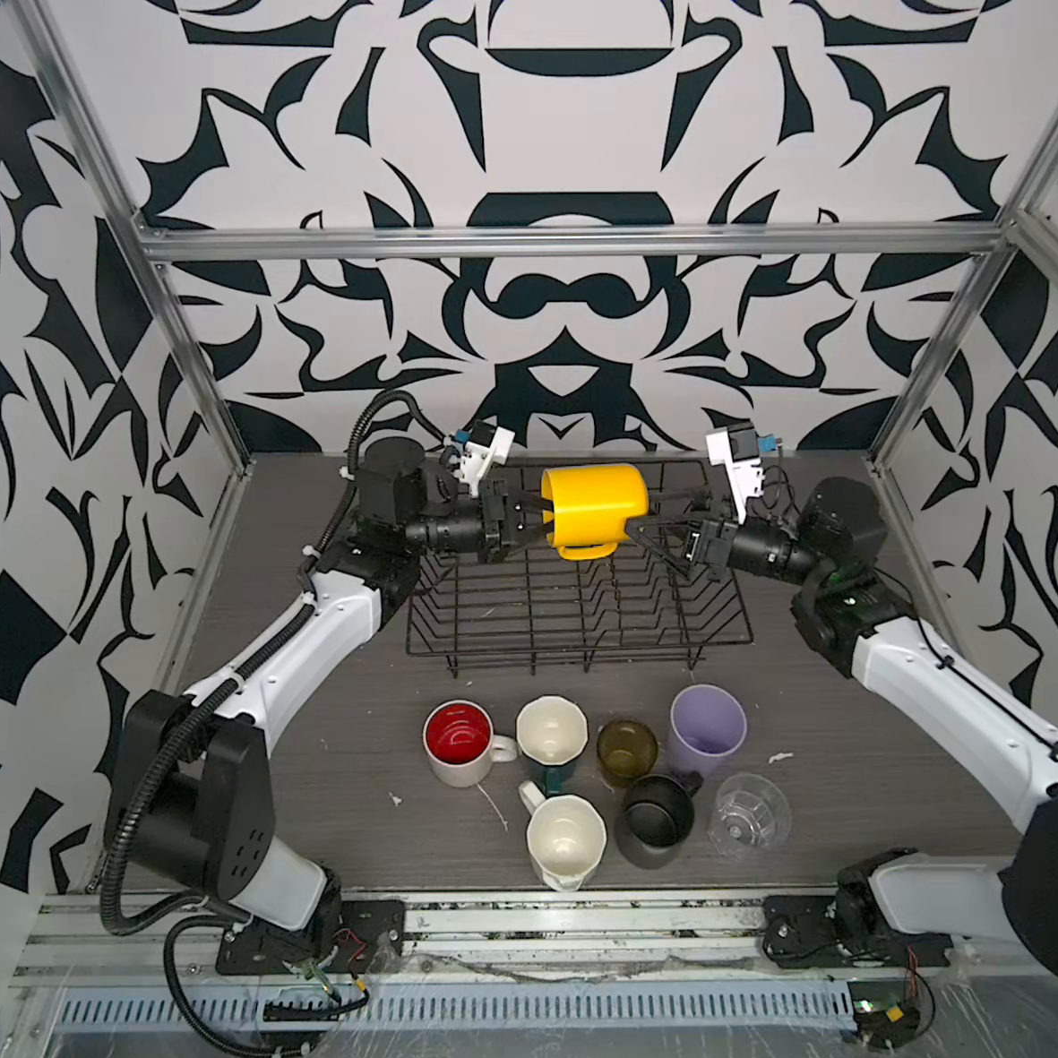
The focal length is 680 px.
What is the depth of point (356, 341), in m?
1.103
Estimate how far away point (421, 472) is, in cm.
64.3
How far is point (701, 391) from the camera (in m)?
1.175
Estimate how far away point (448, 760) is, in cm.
79.9
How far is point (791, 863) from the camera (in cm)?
80.2
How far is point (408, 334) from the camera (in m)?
1.096
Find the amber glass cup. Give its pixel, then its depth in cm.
(627, 752), 87.6 cm
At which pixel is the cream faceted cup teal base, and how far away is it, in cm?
(553, 735), 87.8 cm
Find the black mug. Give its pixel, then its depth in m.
(652, 826), 0.829 m
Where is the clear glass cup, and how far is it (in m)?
(752, 816), 0.831 m
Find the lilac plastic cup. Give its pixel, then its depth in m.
(707, 719), 0.814 m
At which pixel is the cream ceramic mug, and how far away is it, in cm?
(566, 835), 81.1 cm
